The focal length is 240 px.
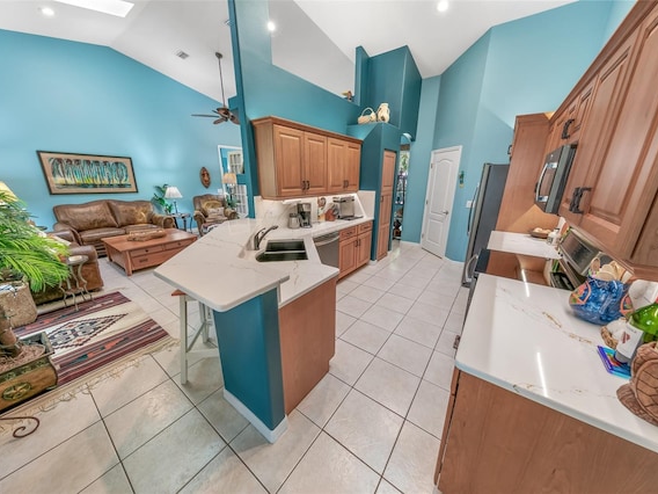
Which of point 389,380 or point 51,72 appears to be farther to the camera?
point 51,72

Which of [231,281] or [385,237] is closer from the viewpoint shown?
[231,281]

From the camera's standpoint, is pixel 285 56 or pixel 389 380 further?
pixel 285 56

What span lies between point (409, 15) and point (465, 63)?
51.2 inches

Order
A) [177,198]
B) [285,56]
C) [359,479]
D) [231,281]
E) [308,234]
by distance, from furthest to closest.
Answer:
[177,198] > [285,56] > [308,234] > [359,479] > [231,281]

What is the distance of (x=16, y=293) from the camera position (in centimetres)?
237

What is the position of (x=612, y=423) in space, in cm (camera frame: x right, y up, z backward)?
(78, -48, -64)

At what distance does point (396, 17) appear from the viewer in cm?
310

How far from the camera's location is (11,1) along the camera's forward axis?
3270mm

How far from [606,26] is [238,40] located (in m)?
4.04

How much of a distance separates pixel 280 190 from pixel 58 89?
521 centimetres

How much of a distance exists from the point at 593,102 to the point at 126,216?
681 cm

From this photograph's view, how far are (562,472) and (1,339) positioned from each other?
118 inches

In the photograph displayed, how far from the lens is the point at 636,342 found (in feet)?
2.54

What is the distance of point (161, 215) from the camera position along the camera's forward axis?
5561mm

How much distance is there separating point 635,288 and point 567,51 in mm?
3548

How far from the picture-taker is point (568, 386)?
2.48 ft

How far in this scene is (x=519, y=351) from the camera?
0.90m

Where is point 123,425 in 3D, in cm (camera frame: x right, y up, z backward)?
(-130, -113, -149)

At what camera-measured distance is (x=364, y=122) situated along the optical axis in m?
3.75

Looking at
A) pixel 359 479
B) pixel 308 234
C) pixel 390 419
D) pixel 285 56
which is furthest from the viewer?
pixel 285 56

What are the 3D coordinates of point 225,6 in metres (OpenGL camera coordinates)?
(-1.38, 3.21, -3.14)

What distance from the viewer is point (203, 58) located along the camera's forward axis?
15.0ft
